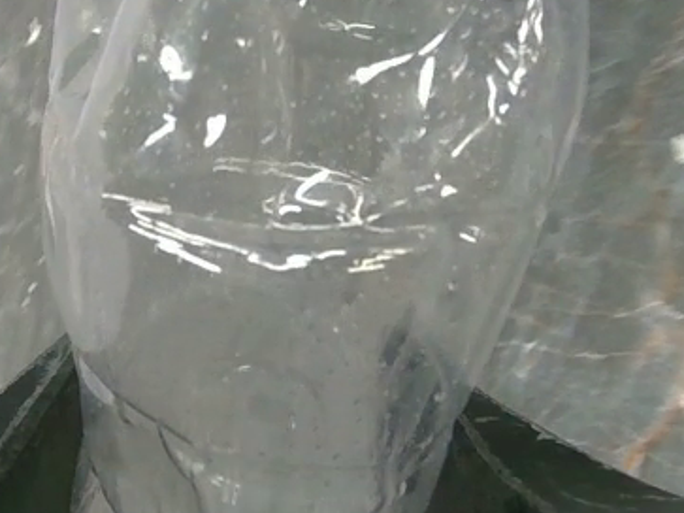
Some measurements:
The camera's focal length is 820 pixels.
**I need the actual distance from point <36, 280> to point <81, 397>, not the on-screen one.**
roughly 248 mm

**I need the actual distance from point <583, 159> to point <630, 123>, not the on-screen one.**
roughly 17 mm

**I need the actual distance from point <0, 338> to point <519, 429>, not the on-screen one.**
roughly 310 mm

